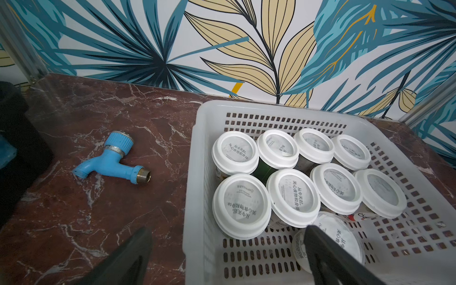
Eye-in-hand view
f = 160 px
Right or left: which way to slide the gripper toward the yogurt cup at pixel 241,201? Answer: right
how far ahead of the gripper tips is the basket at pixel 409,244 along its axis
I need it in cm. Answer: 8.7
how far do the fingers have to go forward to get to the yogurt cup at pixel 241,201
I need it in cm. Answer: 8.3
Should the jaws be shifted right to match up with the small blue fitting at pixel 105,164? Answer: No.
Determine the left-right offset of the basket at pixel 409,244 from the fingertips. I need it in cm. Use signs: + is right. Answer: 27.4
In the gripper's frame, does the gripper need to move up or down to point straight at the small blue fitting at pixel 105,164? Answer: down
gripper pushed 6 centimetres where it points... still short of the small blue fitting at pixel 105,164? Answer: Yes.
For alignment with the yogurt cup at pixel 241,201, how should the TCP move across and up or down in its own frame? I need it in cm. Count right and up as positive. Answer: [1.7, -6.2]
